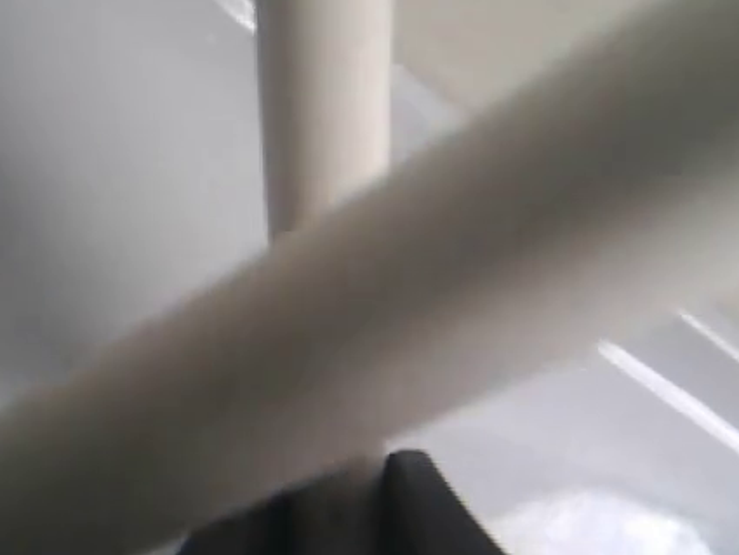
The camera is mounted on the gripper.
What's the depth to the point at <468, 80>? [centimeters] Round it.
approx. 16 centimeters
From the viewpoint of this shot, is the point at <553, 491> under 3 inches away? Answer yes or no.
no
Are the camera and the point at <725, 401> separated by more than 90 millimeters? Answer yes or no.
yes
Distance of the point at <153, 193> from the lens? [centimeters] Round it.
approx. 14 centimeters
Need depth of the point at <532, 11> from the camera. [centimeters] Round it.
approx. 17 centimeters
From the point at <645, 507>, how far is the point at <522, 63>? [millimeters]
approx. 95 millimeters
